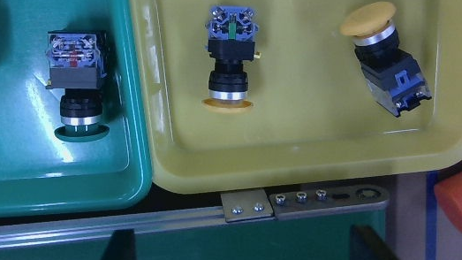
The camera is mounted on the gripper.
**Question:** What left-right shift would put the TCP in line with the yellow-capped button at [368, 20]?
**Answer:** right 0.09 m

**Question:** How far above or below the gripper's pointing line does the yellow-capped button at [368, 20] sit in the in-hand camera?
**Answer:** up 0.09 m

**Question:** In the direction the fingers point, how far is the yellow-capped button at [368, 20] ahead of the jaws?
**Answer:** 0.12 m

